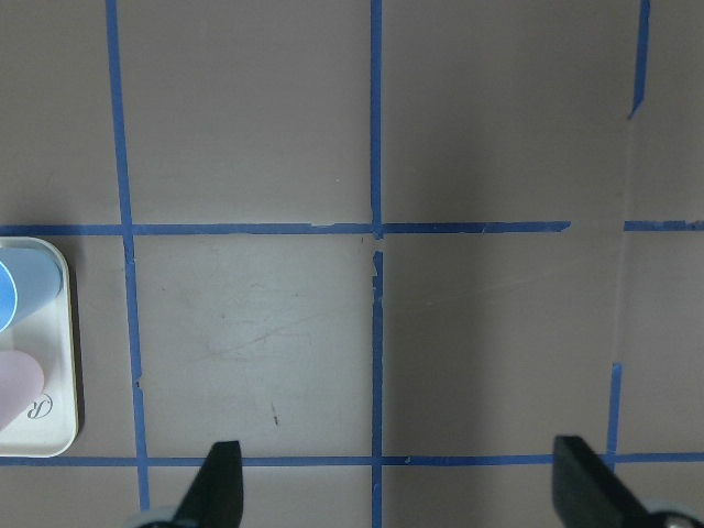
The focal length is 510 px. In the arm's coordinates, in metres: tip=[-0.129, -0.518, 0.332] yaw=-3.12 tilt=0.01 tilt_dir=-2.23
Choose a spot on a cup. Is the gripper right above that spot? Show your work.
Cup: at (30, 277)
Spot straight below the gripper: (367, 288)
Offset right in the image ≈ -0.295 m
Offset up in the image ≈ 0.024 m
Image right, in the arm's axes = (cos(yaw), sin(yaw)) = (cos(-3.12), sin(-3.12)) = (-1.000, -0.022)
Image up, in the arm's axes = (-sin(yaw), cos(yaw)) = (0.022, -1.000)
Move = offset right × image right + offset up × image up = -0.295 × (-1.000, -0.022) + 0.024 × (0.022, -1.000) = (0.296, -0.018) m
New position = tip + move = (-0.129, -0.518) + (0.296, -0.018) = (0.167, -0.536) m
Length of the move = √(0.296² + (-0.018)²) = 0.297 m
Lined up (within 0.02 m)? 0.297 ≥ 0.02, so no
